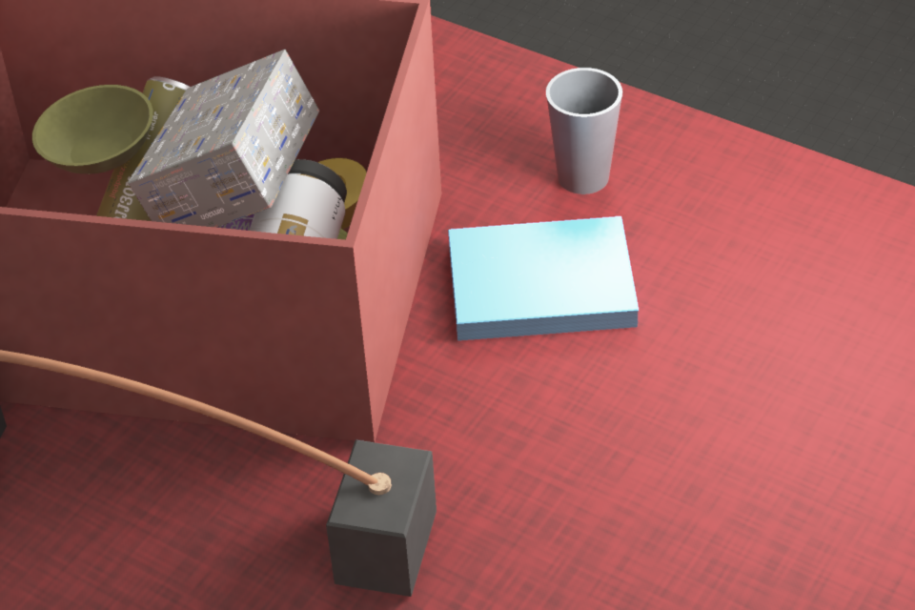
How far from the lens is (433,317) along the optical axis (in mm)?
1668

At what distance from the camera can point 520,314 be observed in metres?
1.64

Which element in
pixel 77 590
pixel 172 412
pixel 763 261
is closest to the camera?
pixel 77 590

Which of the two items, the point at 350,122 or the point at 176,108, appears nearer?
the point at 176,108

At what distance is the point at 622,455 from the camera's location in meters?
1.55

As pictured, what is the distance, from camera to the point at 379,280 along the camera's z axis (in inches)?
59.99

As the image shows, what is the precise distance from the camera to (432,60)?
5.438ft

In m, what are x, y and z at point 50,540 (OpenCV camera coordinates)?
(-0.318, 0.184, 1.516)

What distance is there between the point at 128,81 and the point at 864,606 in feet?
2.58

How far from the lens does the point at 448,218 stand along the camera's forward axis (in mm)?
1753

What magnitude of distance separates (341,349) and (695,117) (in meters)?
0.51

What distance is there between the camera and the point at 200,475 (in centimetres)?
155.6

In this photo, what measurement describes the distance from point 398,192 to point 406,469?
0.24 metres

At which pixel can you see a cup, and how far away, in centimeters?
(583, 127), 170.0 centimeters

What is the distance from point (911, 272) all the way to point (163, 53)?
679 millimetres

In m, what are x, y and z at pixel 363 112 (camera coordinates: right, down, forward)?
(-0.083, -0.169, 1.711)

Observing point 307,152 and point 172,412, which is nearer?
point 172,412

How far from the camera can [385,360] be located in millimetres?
1581
